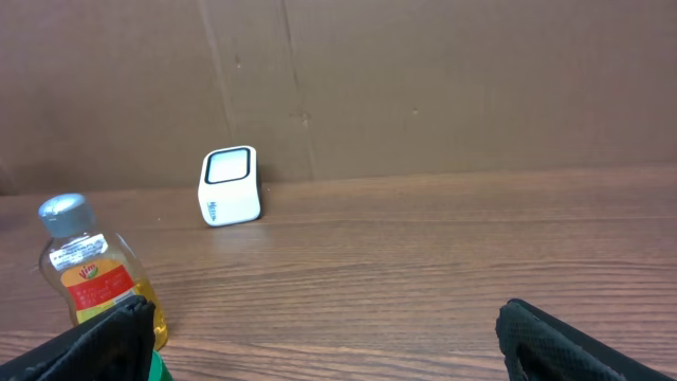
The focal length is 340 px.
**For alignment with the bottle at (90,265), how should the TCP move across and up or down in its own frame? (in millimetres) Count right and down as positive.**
-198, 98

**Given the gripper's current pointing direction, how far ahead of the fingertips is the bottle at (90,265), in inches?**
5.9

